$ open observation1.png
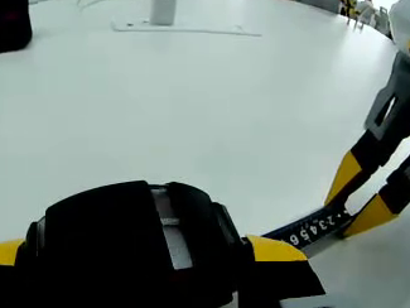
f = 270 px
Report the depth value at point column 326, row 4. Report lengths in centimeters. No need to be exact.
132
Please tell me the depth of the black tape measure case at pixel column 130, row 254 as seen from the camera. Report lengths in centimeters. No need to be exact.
7
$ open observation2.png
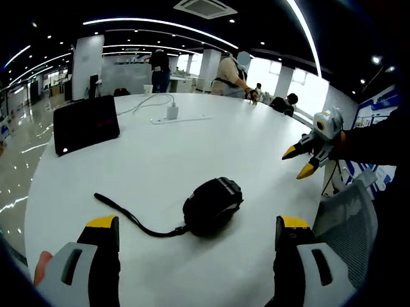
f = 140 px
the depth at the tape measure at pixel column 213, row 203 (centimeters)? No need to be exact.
15
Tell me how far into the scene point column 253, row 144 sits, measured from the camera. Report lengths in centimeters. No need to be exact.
50
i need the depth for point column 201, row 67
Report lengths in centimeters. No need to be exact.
521
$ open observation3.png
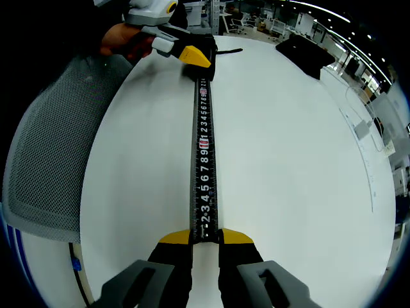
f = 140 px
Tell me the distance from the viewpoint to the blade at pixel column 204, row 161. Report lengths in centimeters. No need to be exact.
13
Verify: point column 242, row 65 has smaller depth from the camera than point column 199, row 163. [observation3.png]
No
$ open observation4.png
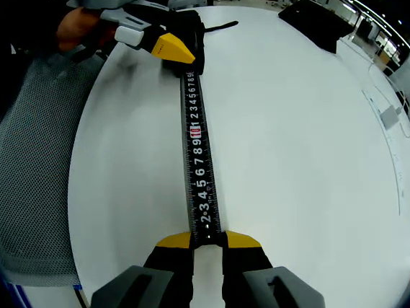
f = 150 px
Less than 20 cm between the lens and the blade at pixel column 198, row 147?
Yes
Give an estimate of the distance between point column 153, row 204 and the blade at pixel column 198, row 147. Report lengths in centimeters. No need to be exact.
7
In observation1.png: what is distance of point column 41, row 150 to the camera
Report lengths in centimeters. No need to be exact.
18
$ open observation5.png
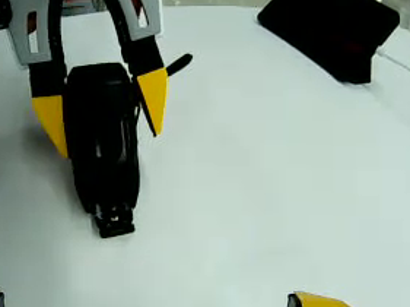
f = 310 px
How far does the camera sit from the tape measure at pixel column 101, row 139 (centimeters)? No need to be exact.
17
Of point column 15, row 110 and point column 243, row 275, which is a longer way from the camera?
point column 15, row 110
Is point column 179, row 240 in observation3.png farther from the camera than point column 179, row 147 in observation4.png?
No
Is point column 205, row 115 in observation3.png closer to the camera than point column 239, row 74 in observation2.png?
Yes
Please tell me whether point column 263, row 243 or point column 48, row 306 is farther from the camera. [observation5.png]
point column 263, row 243
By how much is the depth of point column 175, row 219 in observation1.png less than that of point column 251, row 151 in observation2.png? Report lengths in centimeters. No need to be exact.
37
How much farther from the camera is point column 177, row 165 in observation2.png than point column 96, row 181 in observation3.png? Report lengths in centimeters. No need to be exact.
18
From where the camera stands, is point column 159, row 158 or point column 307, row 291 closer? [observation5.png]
point column 307, row 291
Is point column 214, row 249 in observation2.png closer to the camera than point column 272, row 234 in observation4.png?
No
